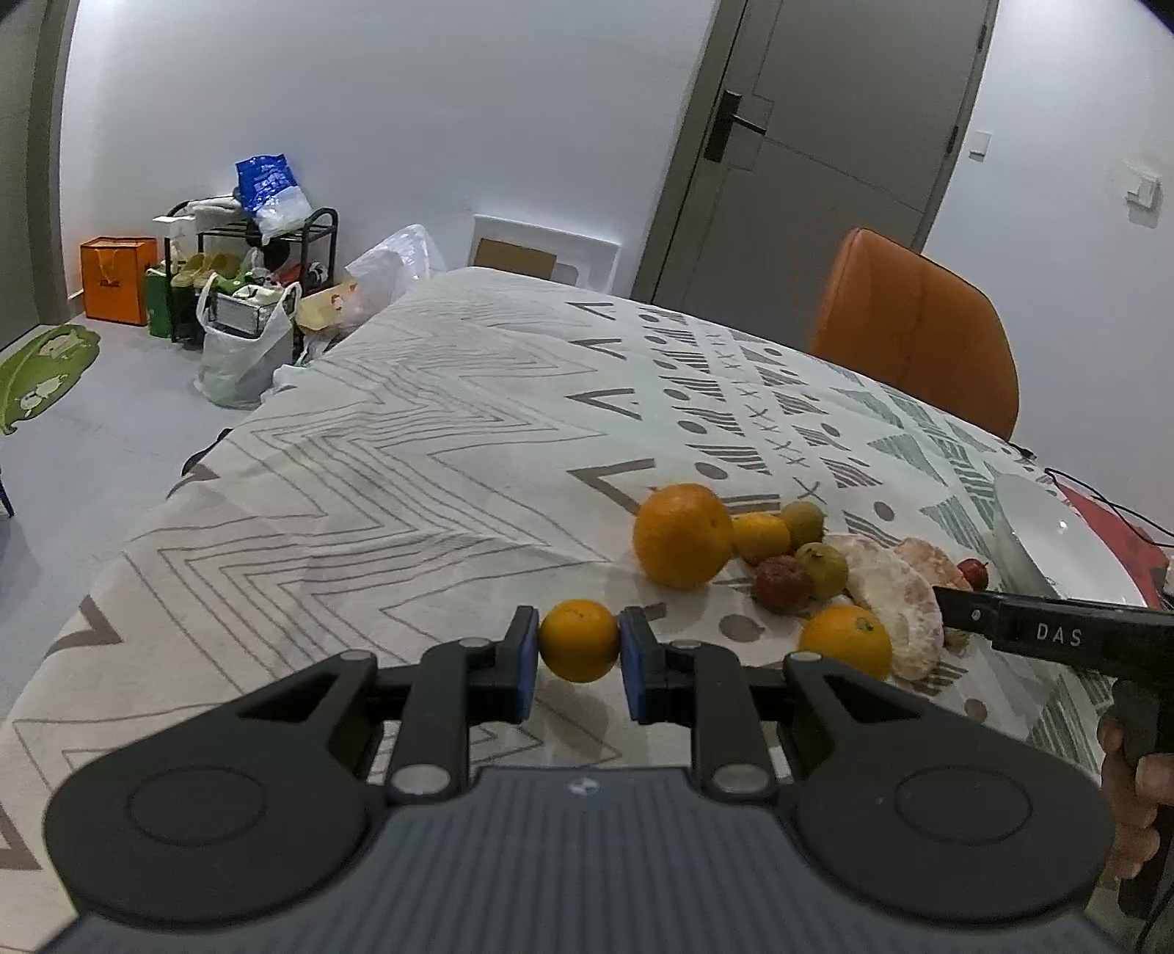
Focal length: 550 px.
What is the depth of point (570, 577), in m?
0.207
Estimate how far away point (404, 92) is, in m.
1.275
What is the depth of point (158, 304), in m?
1.460
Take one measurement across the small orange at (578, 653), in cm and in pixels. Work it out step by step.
True size ≈ 2.3 cm
Endpoints: (578, 599), (578, 683)
Size in pixels = 683 - 599 = 84 px
